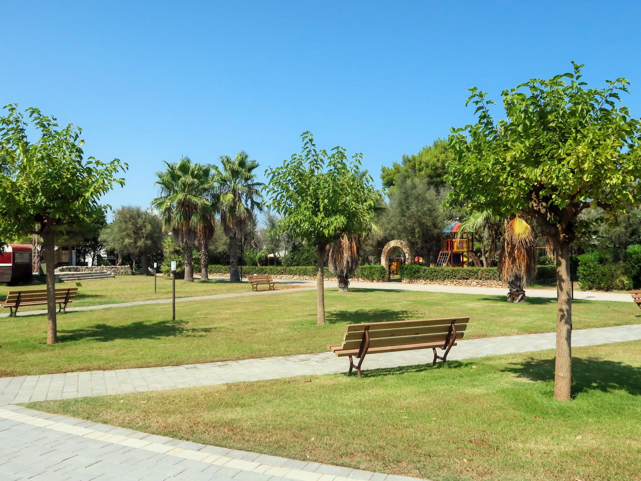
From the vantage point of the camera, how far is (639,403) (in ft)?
18.4

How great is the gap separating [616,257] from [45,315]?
29.2 meters

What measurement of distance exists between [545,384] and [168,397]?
512 cm

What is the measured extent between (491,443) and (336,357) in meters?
4.61

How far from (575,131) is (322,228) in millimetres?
6833

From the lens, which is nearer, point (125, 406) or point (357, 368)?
point (125, 406)

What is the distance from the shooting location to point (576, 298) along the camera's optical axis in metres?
20.5

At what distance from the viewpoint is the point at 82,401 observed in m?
5.96

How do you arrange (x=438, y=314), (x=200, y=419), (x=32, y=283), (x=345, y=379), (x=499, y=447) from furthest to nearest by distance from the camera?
(x=32, y=283), (x=438, y=314), (x=345, y=379), (x=200, y=419), (x=499, y=447)

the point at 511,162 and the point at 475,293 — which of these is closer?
the point at 511,162

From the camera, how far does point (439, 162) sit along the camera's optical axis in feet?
162

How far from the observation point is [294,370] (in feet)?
25.4

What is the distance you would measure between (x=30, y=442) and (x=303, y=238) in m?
8.29

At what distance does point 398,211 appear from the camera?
3959cm

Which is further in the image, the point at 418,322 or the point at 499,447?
the point at 418,322

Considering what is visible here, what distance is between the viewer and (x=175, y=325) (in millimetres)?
12930

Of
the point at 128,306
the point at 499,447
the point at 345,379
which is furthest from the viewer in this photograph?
the point at 128,306

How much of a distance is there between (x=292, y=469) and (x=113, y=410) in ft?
9.13

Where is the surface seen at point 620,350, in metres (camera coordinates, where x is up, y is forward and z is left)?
(-2.16, 9.12, -5.87)

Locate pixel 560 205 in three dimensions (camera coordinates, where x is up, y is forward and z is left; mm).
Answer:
(397, 5344, -2752)

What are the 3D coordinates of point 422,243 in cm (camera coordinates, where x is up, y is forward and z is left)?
(-23, 4069, -887)

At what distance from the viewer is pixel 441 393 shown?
614cm

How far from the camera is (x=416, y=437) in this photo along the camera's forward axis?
457 cm
